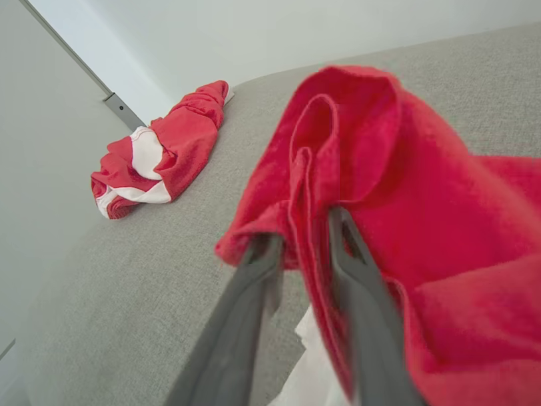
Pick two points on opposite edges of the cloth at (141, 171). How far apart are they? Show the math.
Real size: about 17.4 cm
Endpoints: (96, 201), (222, 119)
Size in pixels = sqrt((222 - 96)^2 + (201 - 119)^2) = 150 px
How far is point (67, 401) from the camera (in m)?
0.235
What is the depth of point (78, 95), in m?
1.132
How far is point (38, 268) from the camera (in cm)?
102.5
